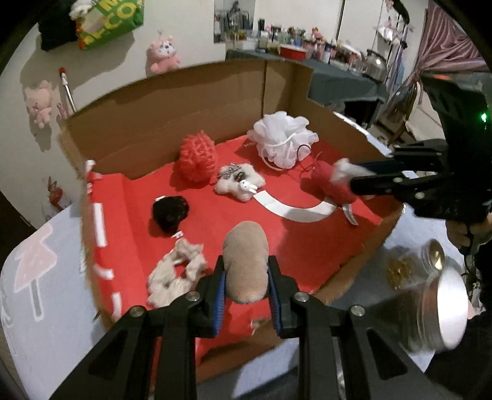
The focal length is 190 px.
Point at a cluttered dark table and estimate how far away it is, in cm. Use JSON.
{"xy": [338, 77], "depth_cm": 70.1}
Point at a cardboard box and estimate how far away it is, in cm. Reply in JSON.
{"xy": [160, 123], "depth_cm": 20.9}
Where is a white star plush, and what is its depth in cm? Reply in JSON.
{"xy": [240, 182], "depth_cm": 22.3}
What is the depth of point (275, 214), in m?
0.224
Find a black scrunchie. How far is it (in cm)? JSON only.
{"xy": [171, 212], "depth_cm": 18.2}
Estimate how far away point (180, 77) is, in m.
0.175
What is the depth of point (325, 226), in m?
0.219
